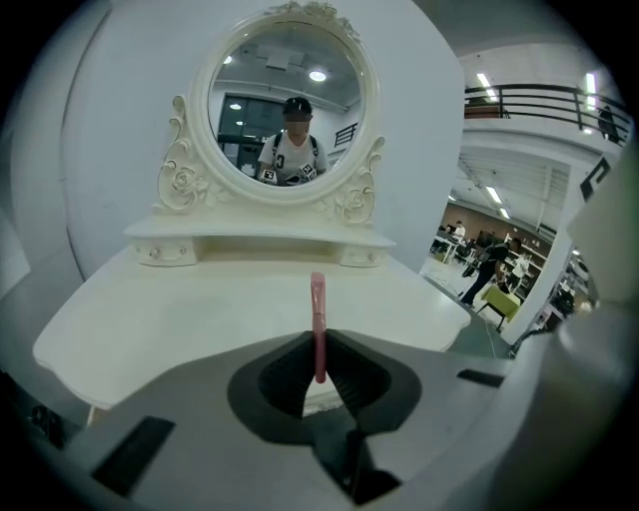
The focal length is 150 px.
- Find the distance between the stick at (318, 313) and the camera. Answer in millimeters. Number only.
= 125
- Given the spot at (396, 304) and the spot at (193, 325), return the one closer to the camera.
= spot at (193, 325)
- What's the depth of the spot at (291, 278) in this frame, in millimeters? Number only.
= 338
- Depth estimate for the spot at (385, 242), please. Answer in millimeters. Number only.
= 451
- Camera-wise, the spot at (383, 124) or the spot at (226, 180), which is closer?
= spot at (226, 180)
